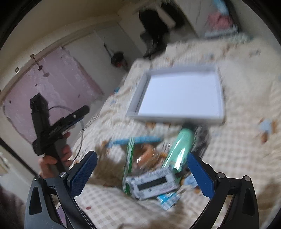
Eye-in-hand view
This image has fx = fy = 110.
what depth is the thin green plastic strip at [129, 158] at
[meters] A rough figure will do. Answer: Maybe 0.25 m.
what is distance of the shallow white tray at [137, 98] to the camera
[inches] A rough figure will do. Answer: I'd say 15 in.
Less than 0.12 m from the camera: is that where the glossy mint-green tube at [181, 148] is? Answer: no
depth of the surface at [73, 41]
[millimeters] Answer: The surface at [73, 41] sits about 1273 mm away.
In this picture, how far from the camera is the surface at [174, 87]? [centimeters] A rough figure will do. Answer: 34 cm or so.
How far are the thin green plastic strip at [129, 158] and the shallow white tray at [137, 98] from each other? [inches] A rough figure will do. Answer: I'd say 8 in.
